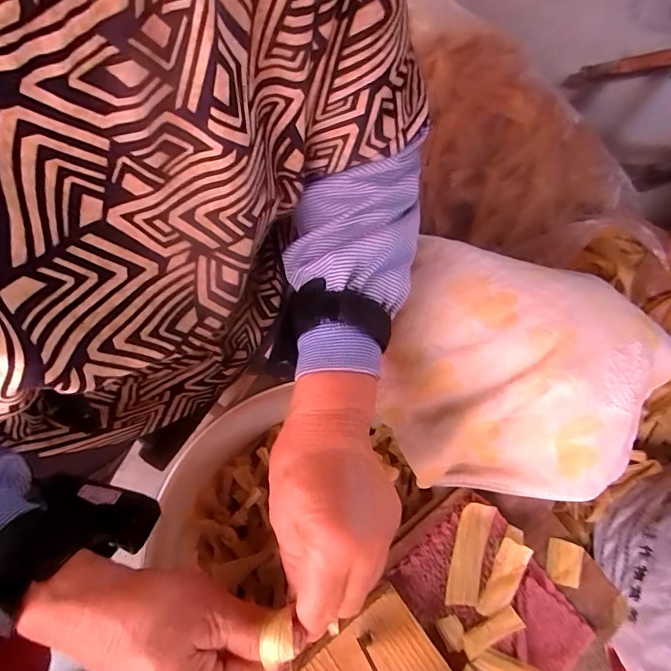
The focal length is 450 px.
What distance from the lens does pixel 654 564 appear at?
1.614ft

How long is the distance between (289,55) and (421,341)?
0.212m

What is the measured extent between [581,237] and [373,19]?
1.620ft

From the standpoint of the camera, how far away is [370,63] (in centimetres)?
23.9

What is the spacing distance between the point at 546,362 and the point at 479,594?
0.189m

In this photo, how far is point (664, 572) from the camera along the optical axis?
478 mm

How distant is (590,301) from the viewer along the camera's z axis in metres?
0.306

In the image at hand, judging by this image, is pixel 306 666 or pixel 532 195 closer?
pixel 306 666

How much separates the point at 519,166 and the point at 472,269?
352 mm

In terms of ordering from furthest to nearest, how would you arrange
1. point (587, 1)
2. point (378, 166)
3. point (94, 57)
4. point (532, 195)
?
point (587, 1), point (532, 195), point (378, 166), point (94, 57)

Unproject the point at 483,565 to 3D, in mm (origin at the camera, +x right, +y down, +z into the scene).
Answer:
(117, 182, 346)

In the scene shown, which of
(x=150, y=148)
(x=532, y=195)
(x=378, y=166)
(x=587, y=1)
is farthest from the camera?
(x=587, y=1)

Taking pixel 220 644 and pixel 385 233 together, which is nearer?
pixel 220 644

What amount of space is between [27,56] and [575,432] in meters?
0.349

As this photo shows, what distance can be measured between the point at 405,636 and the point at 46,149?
1.164ft

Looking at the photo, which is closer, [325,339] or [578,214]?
[325,339]

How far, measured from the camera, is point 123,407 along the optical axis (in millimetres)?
334

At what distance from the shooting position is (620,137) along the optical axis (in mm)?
950

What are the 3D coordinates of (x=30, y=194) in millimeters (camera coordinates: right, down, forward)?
(-119, -55, 183)

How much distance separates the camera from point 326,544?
230 millimetres

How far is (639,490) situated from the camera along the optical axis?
59.0cm

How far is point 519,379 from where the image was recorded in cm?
29.7

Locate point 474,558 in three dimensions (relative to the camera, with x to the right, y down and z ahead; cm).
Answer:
(11.0, 17.5, 34.5)
